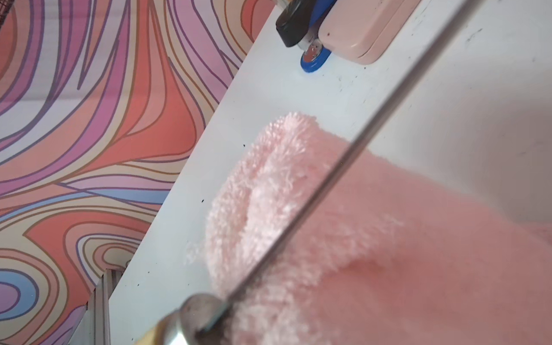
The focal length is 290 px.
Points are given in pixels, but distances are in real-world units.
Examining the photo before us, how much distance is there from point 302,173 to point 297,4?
270 mm

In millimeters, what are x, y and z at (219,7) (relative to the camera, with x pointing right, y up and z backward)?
(-96, 262, -485)

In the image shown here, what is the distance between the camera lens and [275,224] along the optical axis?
7.3 centimetres

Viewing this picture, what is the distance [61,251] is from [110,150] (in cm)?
19.3

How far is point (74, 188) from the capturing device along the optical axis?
1.604 ft

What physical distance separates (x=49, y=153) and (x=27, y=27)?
0.556ft

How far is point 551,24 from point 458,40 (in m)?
0.053

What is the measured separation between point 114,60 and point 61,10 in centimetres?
8.1

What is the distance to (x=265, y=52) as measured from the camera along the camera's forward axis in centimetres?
43.0

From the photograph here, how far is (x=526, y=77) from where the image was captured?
0.567 feet

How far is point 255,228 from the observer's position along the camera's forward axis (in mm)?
76

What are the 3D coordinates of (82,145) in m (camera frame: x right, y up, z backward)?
(-0.311, 0.041, -0.470)

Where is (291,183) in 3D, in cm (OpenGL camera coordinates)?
(0.4, -0.3, -7.8)

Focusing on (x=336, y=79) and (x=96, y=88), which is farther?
(x=96, y=88)

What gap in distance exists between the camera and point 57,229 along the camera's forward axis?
0.501 meters

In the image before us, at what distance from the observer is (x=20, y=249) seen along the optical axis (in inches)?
19.16

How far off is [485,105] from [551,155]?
4.8 cm

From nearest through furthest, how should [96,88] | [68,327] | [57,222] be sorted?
[96,88] < [57,222] < [68,327]

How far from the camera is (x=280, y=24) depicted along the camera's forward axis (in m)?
0.298

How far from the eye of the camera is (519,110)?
170mm

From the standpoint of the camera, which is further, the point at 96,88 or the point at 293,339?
the point at 96,88

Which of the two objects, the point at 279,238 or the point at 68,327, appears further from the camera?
the point at 68,327

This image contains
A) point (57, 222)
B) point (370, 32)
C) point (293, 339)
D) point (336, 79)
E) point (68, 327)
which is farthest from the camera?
point (68, 327)
